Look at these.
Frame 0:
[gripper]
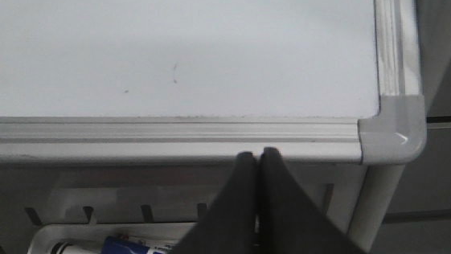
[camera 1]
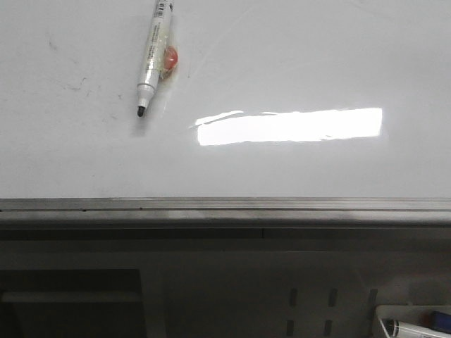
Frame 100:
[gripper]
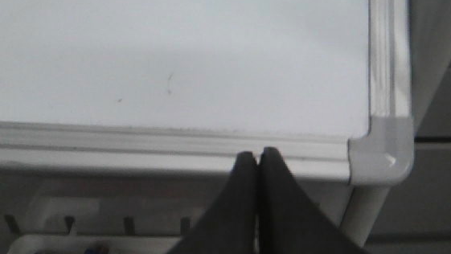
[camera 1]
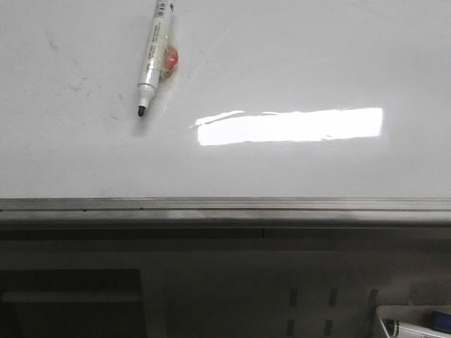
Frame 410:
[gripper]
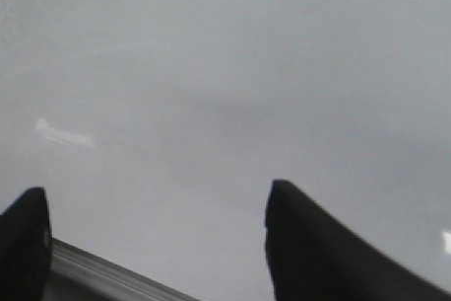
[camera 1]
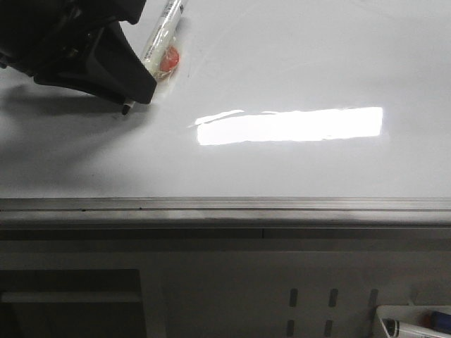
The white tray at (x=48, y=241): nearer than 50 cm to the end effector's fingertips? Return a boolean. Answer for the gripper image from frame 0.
True
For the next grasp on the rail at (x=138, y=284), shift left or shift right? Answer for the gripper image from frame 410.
Left.
